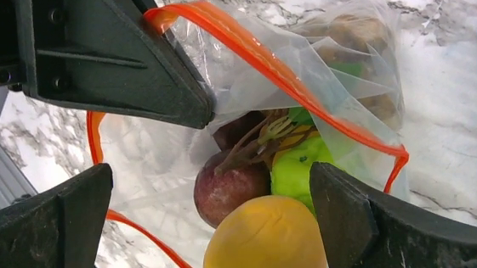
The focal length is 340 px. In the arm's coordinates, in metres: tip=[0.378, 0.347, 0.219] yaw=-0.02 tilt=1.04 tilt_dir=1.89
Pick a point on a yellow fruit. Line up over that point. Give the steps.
Yellow fruit: pixel (264, 261)
Going straight down, the gripper lands at: (317, 157)
Offset right in the picture ≈ 0.023 m, after correcting for the viewing angle (in raw pixels, the point is left of the landing spot)
Offset up in the picture ≈ -0.039 m
Picture right, in the arm's axes = (cos(yaw), sin(yaw)) = (cos(-0.02), sin(-0.02)) = (1.000, -0.020)
Picture up, in the arm's axes = (-sin(yaw), cos(yaw)) = (0.020, 1.000)
Move = offset right · picture right + offset up · picture up = 0.023 · (1.000, -0.020) + (-0.039) · (0.020, 1.000) = (0.022, -0.039) m
Goal = tip + move = (0.378, 0.347) + (0.022, -0.039) = (0.400, 0.308) m
Distance to move = √(0.022² + (-0.039)²) = 0.045 m
Lined up to begin with (within 0.02 m)? 0.045 ≥ 0.02, so no
